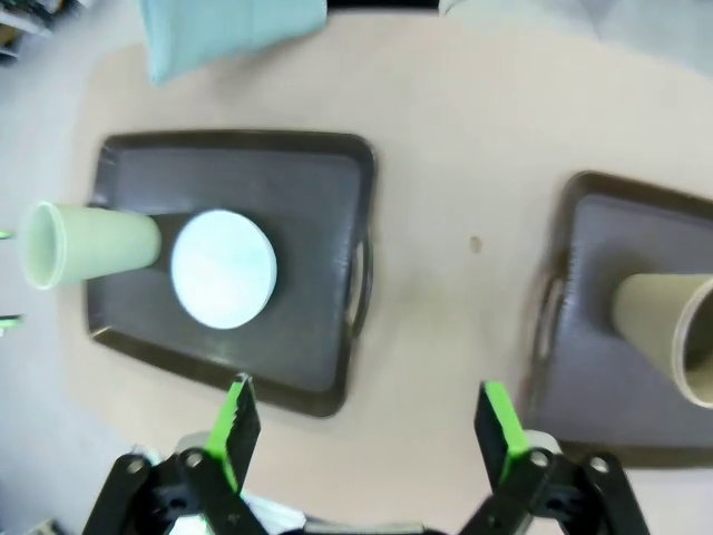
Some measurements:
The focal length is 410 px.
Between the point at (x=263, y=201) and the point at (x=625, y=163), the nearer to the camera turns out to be the point at (x=625, y=163).
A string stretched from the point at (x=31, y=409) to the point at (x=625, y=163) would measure 2859 mm.
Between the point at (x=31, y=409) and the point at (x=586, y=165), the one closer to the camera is the point at (x=586, y=165).
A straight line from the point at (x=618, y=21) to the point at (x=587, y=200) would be 198 mm long.
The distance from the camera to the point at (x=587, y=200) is 323 mm.
